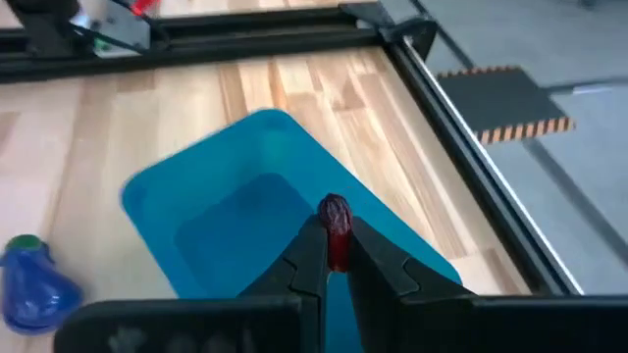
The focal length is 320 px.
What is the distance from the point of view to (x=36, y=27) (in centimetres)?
30.5

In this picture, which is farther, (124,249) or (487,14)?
(487,14)

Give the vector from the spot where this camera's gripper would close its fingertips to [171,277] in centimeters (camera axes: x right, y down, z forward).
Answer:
(-9.2, 4.1, 7.5)

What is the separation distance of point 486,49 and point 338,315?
7.398ft

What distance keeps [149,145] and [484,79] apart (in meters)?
1.868

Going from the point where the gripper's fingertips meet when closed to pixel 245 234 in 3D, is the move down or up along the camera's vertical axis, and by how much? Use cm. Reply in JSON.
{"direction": "down", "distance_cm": 2.9}

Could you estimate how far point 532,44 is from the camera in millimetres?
2068

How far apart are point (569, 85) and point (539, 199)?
954 mm

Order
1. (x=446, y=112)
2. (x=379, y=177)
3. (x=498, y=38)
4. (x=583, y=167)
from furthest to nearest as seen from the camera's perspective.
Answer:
(x=498, y=38)
(x=583, y=167)
(x=446, y=112)
(x=379, y=177)

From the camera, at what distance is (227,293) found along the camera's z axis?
0.229 metres

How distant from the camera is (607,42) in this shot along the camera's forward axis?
214.9 cm

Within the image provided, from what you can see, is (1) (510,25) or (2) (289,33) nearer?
(2) (289,33)

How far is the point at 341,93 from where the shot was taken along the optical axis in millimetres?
358

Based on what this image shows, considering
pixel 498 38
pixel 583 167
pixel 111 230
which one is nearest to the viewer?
pixel 111 230

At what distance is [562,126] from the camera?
1.601 m

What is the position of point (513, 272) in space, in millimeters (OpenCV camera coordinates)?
(160, 77, 252)

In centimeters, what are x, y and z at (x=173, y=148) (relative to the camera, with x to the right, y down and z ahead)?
(-13.0, -2.5, 29.9)

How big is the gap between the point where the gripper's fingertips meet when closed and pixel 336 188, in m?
0.126

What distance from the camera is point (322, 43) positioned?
391 millimetres

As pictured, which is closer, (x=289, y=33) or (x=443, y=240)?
(x=443, y=240)

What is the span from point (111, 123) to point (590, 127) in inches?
83.51

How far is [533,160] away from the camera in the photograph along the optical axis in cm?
148.4

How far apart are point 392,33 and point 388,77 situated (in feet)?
0.188

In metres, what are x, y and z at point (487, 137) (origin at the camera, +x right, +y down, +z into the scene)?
(0.835, -0.179, 1.523)

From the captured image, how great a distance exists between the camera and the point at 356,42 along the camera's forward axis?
401mm

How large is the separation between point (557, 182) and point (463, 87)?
0.636m

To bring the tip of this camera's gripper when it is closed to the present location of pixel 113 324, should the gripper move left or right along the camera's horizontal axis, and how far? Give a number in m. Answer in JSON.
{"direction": "left", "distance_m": 0.032}
